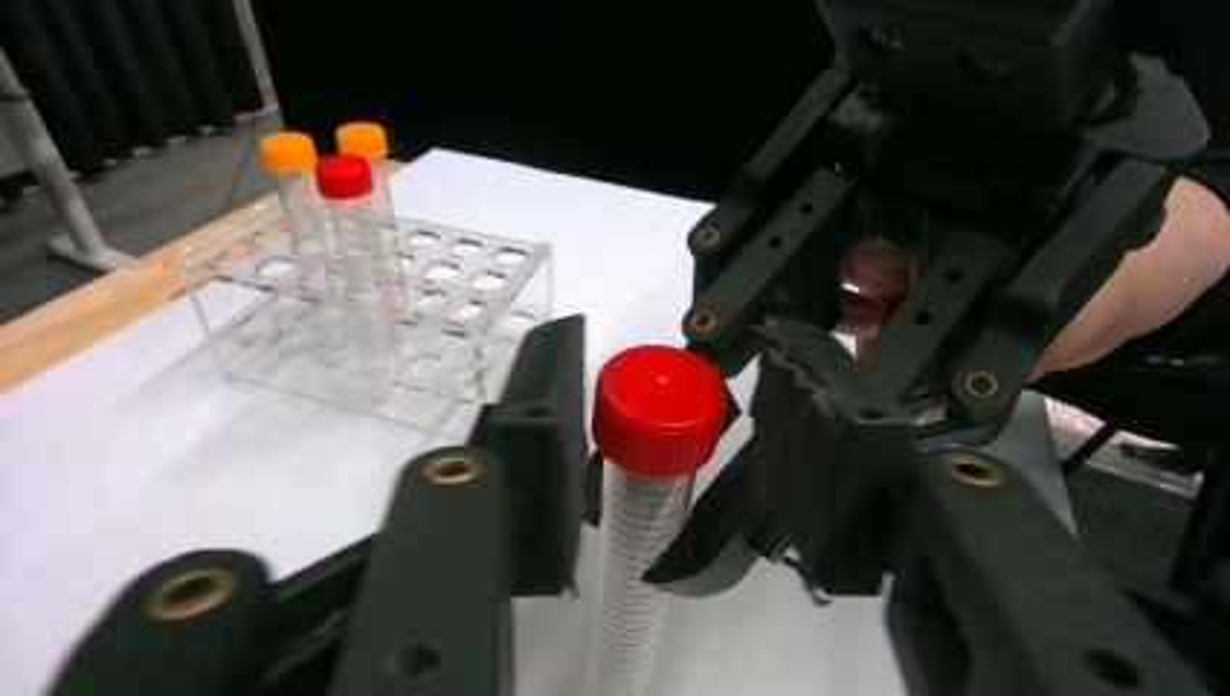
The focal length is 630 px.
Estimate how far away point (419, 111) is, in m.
1.31
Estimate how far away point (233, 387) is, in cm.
32.4
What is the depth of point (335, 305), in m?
0.28
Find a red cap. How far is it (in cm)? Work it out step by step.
Pixel: (659, 404)
Opposite edges: (653, 477), (665, 347)
Size in pixels = sqrt((665 - 653)^2 + (477 - 347)^2) = 131 px
Real size: about 2.2 cm
Distance from the camera = focal length * real size / size in pixels = 630 * 2.2 / 131 = 10.6 cm
